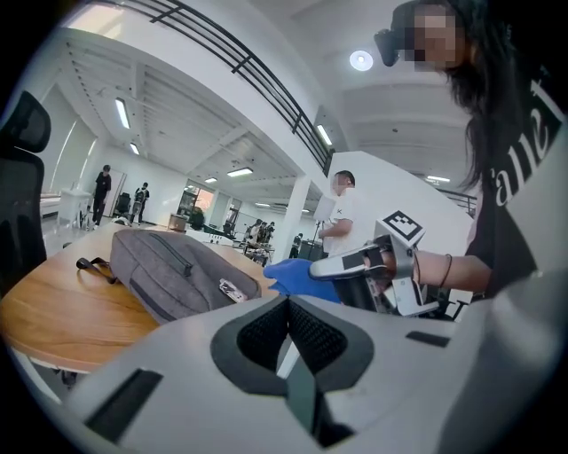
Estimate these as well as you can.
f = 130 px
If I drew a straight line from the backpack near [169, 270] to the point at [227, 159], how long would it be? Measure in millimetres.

roughly 3841 mm

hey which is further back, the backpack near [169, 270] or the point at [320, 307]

It would be the backpack near [169, 270].

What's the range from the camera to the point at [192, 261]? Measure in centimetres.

It's 26.5 cm away.

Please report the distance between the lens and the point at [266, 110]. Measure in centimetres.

Looks like 169.1 cm.

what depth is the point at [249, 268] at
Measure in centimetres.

It's roughly 80.9 cm from the lens.

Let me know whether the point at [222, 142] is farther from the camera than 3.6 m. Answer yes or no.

no

